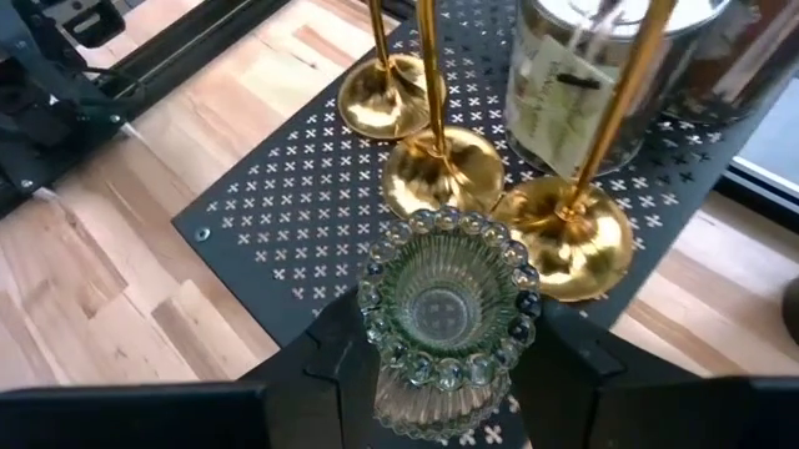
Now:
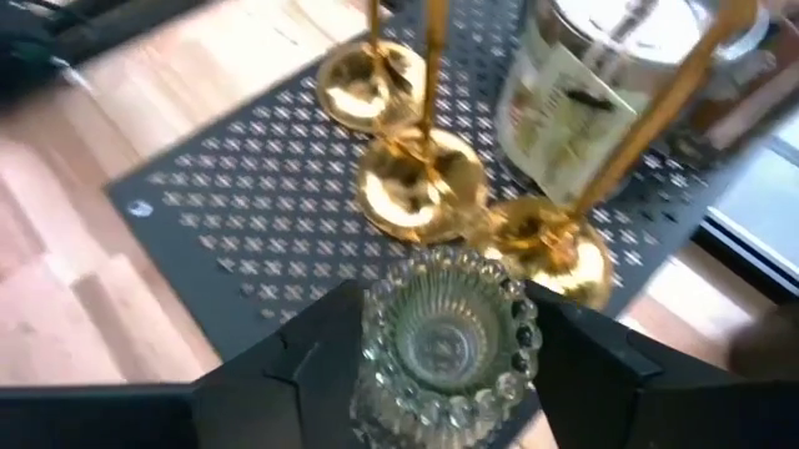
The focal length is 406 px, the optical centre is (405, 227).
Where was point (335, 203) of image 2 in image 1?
[367, 207]
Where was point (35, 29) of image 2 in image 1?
[94, 93]
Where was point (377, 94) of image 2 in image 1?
[394, 103]
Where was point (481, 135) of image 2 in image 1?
[493, 126]
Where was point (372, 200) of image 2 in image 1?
[400, 199]
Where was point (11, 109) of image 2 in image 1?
[84, 166]
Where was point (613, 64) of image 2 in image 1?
[593, 45]
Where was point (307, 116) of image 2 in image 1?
[333, 133]
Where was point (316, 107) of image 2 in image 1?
[341, 125]
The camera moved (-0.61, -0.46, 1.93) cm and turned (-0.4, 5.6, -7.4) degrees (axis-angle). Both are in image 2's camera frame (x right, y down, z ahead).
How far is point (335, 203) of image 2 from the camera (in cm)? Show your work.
Match in image 1: (367, 207)
Lens distortion: small
Corrected for the turn = (367, 207) rotated by (0.4, -5.6, 7.4) degrees = (330, 196)
Disparity in y = 196 − 203 = -7 px, too small to triangulate
Depth by eye ≈ 20.0 cm
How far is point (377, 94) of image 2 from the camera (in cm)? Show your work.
Match in image 1: (394, 103)
Lens distortion: small
Corrected for the turn = (394, 103) rotated by (0.4, -5.6, 7.4) degrees = (371, 96)
Disparity in x = 371 − 377 = -6 px, too small to triangulate
Depth by eye ≈ 21.4 cm
